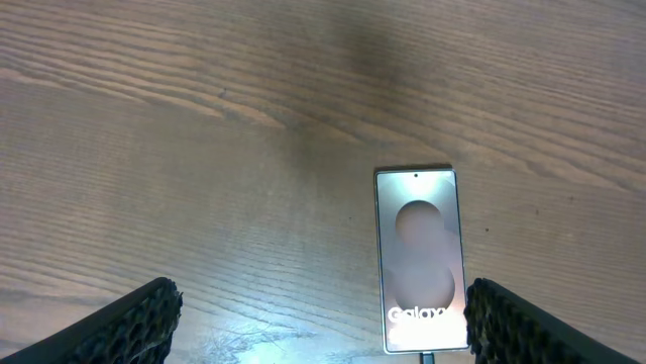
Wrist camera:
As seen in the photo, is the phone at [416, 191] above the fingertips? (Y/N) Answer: Y
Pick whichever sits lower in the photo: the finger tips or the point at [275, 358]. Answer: the point at [275, 358]
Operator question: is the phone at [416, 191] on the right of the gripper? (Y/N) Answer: Y
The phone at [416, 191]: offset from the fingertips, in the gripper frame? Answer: right: 3.3 inches, down: 2.7 inches, forward: 7.8 inches
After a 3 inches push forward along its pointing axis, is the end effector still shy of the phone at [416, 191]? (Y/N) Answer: Y
